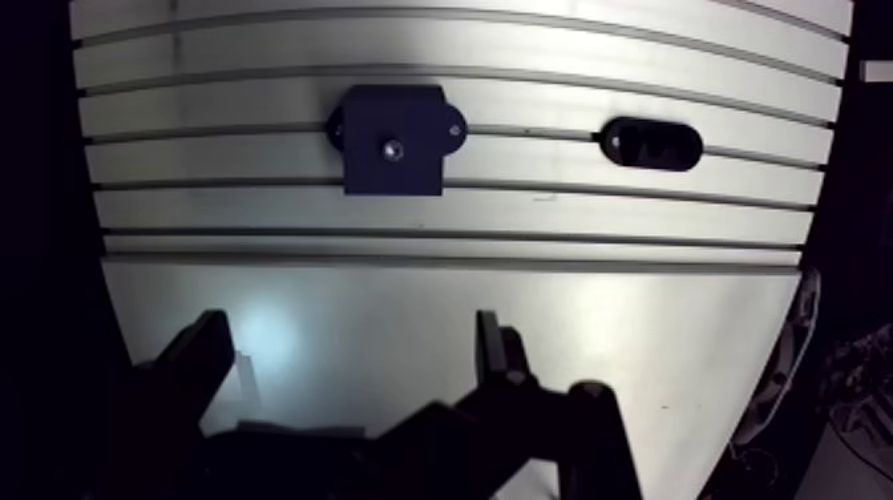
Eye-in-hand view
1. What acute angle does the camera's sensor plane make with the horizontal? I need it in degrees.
about 24 degrees
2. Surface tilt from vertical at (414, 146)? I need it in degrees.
about 90 degrees
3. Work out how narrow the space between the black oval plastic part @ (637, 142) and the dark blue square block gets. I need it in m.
about 0.121 meters
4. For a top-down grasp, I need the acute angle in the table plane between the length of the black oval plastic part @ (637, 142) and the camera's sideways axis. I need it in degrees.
about 2 degrees
